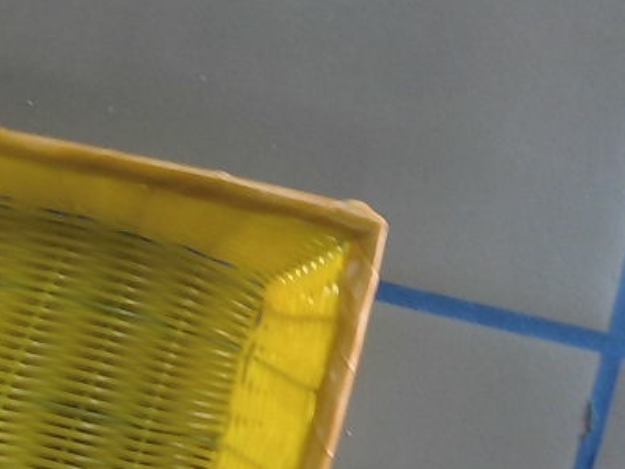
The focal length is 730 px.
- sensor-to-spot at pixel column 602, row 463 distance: 36.4 cm
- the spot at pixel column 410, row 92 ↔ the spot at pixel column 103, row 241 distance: 16.1 cm
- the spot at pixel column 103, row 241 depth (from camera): 32.8 cm
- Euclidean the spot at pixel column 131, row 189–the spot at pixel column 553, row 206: 20.1 cm
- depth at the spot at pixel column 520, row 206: 35.8 cm
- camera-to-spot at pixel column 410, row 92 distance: 35.3 cm
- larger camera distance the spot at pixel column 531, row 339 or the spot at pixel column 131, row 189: the spot at pixel column 531, row 339
